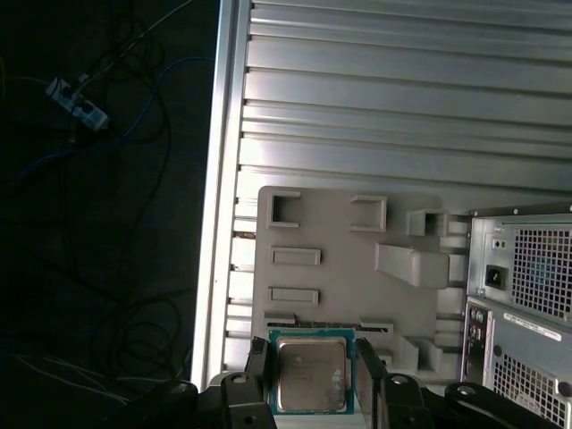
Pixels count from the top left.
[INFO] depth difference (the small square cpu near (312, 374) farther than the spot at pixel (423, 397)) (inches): 1.6
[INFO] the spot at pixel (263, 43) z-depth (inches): 16.9
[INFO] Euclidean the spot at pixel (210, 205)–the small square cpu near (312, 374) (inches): 11.9
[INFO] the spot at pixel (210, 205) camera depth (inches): 16.6
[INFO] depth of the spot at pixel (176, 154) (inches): 49.8
